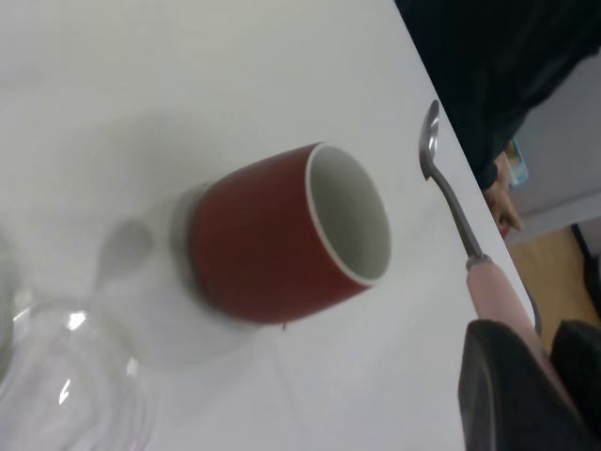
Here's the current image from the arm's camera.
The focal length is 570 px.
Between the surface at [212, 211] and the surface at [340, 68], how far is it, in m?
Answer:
Roughly 0.301 m in a straight line.
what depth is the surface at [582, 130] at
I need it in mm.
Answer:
About 1520 mm from the camera.
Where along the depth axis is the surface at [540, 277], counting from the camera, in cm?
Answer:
I'd estimate 346.7 cm.
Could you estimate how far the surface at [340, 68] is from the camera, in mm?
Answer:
556 mm, roughly.
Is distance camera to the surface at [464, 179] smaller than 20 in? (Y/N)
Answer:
N
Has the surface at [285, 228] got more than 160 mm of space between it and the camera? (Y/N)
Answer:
Y
